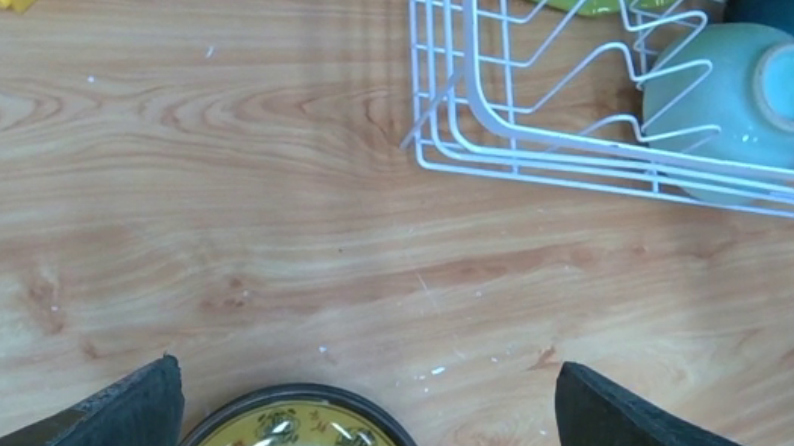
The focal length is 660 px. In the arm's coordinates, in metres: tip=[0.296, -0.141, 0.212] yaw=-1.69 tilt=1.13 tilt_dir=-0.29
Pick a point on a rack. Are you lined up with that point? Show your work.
Rack: at (530, 71)
Where the gripper would land if it went straight down: (242, 403)
Error right in the image ≈ 0.183 m
Error up in the image ≈ 0.224 m
Image right, in the arm's axes = (cos(yaw), sin(yaw)) = (cos(-1.69), sin(-1.69)) = (-0.119, -0.993)
Image up, in the arm's axes = (-sin(yaw), cos(yaw)) = (0.993, -0.119)
Move = error right × image right + error up × image up = 0.183 × (-0.119, -0.993) + 0.224 × (0.993, -0.119) = (0.201, -0.208) m
Goal = tip + move = (0.296, -0.141) + (0.201, -0.208) = (0.497, -0.349) m
Distance to move = √(0.201² + (-0.208)²) = 0.289 m
Lined up (within 0.02 m)? 0.289 ≥ 0.02, so no
